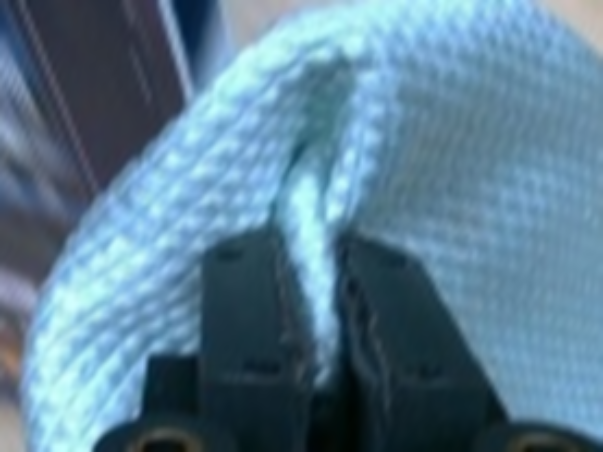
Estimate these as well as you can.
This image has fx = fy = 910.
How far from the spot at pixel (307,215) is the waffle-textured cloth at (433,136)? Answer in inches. 0.7 inches.
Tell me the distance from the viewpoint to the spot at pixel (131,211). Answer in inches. 4.2 inches.
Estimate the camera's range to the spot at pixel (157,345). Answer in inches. 4.2 inches.
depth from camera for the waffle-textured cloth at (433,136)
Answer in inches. 4.3 inches.
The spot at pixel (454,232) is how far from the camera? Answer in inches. 4.9 inches.
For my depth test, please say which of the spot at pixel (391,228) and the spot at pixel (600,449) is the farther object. The spot at pixel (391,228).
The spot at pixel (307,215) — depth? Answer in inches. 4.3 inches.
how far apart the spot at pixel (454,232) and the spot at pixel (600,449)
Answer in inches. 2.1 inches.
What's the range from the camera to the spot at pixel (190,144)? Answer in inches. 4.0 inches.
